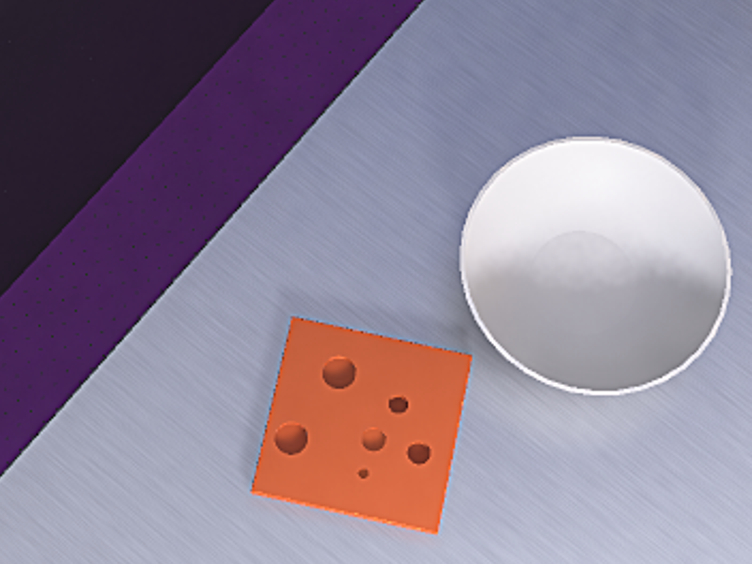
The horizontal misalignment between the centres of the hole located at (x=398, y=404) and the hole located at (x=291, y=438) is 3.1 in.
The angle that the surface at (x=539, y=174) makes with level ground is 54 degrees.
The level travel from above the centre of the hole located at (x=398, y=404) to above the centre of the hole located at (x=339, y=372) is 1.8 in.
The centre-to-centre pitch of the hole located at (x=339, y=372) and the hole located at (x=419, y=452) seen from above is 3.1 in.
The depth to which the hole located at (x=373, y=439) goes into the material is 0.2 in.
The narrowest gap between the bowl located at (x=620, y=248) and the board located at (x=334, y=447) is 1.0 in.
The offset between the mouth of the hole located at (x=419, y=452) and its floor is 0.3 in.
